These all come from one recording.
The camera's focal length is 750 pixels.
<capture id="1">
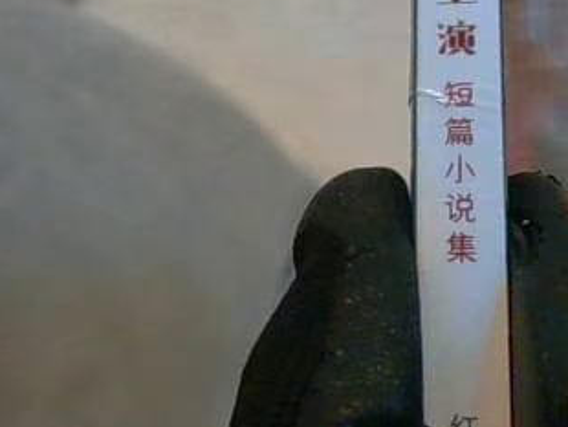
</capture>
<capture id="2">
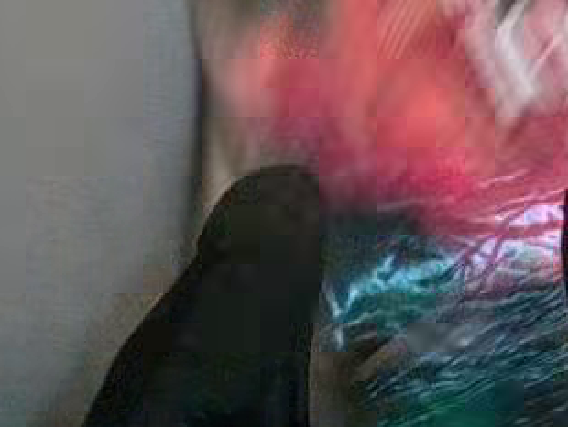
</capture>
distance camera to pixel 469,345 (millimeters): 139
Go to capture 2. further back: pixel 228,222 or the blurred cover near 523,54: blurred cover near 523,54
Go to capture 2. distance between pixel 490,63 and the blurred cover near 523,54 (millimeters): 8
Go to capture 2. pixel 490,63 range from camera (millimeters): 159
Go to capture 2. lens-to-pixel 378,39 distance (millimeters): 164
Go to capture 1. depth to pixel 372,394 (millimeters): 62
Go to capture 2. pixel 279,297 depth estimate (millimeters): 73
